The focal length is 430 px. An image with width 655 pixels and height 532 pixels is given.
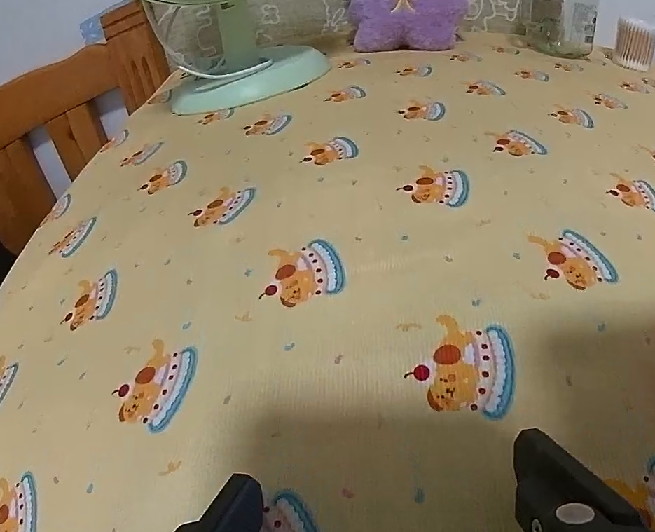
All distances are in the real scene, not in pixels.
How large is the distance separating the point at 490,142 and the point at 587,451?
20.3 cm

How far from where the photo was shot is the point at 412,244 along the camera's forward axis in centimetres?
18.6

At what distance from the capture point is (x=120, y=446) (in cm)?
13.5

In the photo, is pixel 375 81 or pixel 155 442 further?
pixel 375 81

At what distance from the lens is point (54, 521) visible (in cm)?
11.5

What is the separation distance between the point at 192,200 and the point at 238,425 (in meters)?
0.159

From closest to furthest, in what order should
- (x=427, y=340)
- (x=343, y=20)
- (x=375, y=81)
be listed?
(x=427, y=340), (x=375, y=81), (x=343, y=20)

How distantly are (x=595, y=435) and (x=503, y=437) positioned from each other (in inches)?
1.20

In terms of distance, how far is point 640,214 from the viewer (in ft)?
0.605

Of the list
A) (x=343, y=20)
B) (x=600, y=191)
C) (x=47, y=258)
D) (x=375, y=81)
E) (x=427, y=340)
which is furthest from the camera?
(x=343, y=20)

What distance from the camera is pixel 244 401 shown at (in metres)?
0.140

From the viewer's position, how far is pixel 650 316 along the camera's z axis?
0.135 m

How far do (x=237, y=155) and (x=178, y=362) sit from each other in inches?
6.76

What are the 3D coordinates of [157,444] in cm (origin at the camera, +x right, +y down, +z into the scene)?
(-6.1, 5.7, 13.3)

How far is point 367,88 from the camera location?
0.359m

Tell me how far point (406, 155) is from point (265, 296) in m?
0.129

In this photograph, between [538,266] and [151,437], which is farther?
[538,266]

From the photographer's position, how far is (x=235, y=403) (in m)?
0.140

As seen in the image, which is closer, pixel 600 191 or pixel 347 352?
pixel 347 352

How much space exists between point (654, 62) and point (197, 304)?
2.286 feet

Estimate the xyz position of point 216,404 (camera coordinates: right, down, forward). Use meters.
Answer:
(-0.040, 0.046, 0.141)

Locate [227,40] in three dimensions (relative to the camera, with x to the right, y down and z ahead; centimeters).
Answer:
(-11.2, -23.8, 39.9)

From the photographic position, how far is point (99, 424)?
5.66 inches
